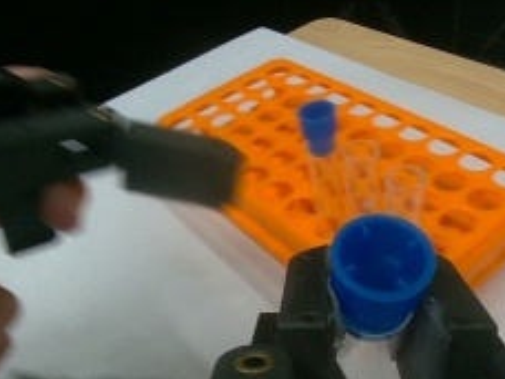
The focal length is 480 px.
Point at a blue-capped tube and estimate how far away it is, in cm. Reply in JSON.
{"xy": [382, 271], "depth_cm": 9.5}
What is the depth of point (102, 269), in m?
0.32
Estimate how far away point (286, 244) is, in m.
0.27
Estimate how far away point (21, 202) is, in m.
0.14
